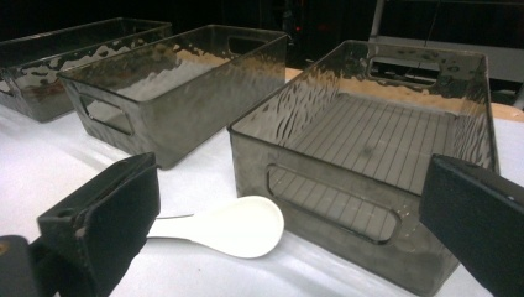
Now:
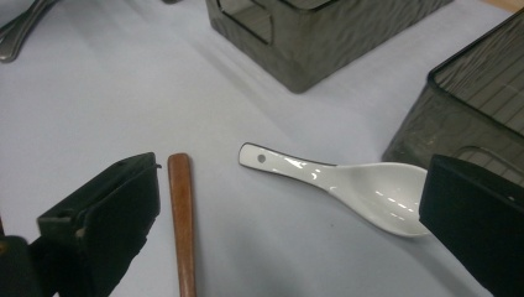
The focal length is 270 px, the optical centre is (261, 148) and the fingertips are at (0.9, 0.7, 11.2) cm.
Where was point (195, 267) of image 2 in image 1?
out of view
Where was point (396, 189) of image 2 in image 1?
[247, 220]
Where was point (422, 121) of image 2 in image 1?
[238, 157]
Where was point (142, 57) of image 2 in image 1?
[9, 172]
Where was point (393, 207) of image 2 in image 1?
[247, 235]
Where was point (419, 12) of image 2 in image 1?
[258, 95]
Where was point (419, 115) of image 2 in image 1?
[235, 154]
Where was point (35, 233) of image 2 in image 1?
out of view
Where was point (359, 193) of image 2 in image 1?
[217, 233]
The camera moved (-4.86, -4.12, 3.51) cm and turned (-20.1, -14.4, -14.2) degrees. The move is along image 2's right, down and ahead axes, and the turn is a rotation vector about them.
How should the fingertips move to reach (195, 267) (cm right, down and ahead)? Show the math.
Same point in image 1: out of view, so can't triangulate
Depth by eye ≈ 16.0 cm
Right of the camera = (x - centre x) * depth / focal length = (195 - 261) * 16.0 / 270 = -3.9 cm
Down from the camera = (y - centre y) * depth / focal length = (267 - 148) * 16.0 / 270 = 7.1 cm
From the fingertips = (right, down, depth) - fingertips = (-3.9, 7.1, 16.0) - (0.9, 0.7, 11.2) = (-4.8, 6.4, 4.8) cm
Between the fingers? no
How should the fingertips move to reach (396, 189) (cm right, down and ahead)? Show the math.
Same point in image 1: (247, 220)
Lens distortion: small
Without the rotation = (247, 220) rotated by (20.1, 14.4, 14.2) degrees = (310, 127)
Disparity in x = 310 - 396 = -86 px
Pixels from centre = 310 - 261 = 49 px
Depth = (focal length * move right - pixels from centre * move ahead) / disparity = (270 * (-4.86) - 49 * 3.51) / (-86) = (-1312.2 - 171.99) / (-86) = -1484.19 / (-86) = 17.3 cm
Right of the camera = (x - centre x) * depth / focal length = (396 - 261) * 17.3 / 270 = 8.7 cm
Down from the camera = (y - centre y) * depth / focal length = (189 - 148) * 17.3 / 270 = 2.6 cm
From the fingertips = (right, down, depth) - fingertips = (8.7, 2.6, 17.3) - (0.9, 0.7, 11.2) = (7.8, 1.9, 6.1) cm
Between the fingers? no
